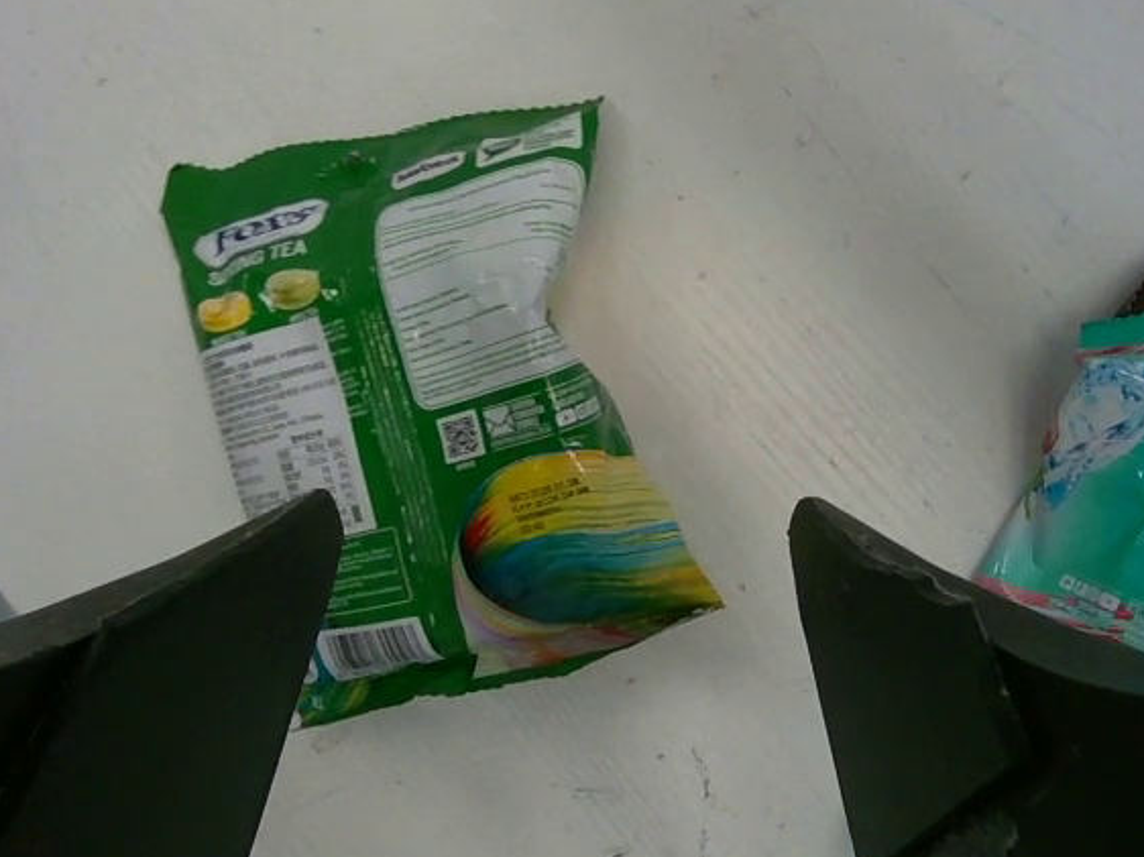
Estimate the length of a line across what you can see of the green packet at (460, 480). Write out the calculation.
Real size ≈ 16.2 cm
Edge pixels: (375, 136), (510, 681)
Apparent size = √((510 − 375)² + (681 − 136)²) = 561 px
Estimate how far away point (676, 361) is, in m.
0.235
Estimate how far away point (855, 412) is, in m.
0.231
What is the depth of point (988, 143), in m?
0.226
